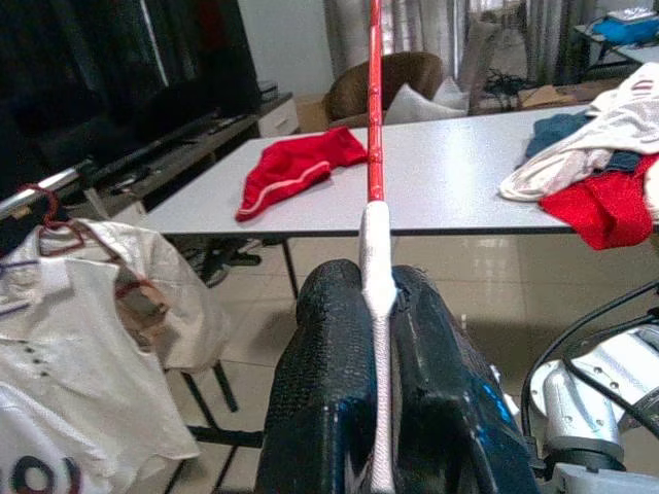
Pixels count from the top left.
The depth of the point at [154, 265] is 92.7 centimetres.
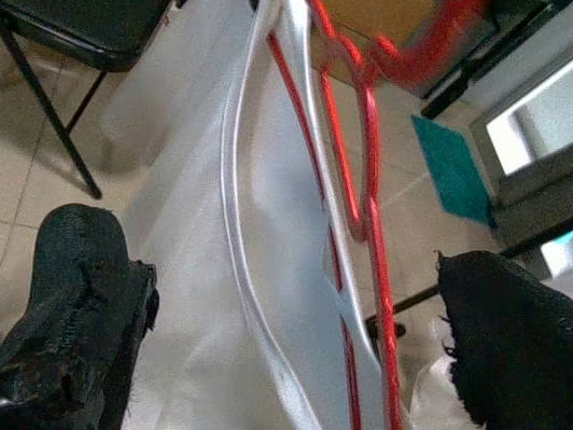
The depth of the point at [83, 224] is 8.1 centimetres.
